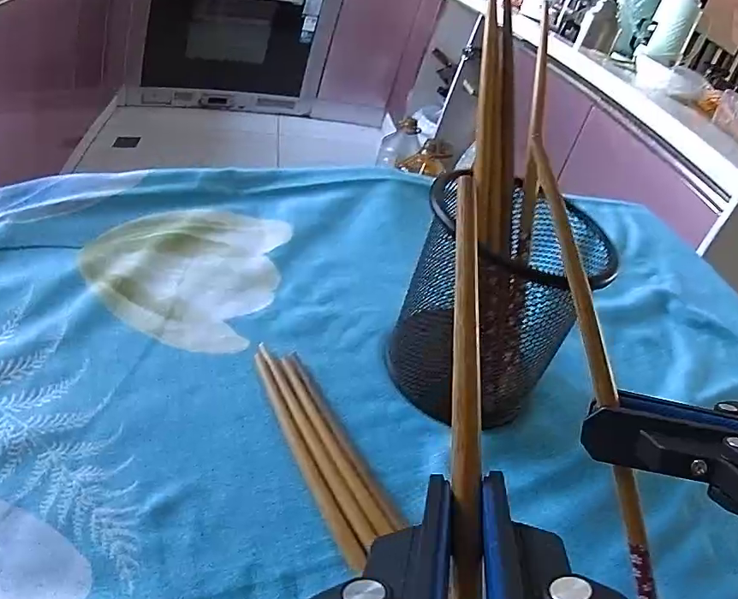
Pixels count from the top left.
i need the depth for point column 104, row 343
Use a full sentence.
Point column 104, row 343 appears at a camera distance of 23.8 cm.
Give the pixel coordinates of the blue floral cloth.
column 29, row 360
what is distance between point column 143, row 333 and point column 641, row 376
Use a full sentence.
The distance from point column 143, row 333 to point column 641, row 376 is 30.1 cm.
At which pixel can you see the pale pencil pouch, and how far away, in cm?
This photo doesn't show any pale pencil pouch.
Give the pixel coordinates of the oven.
column 239, row 26
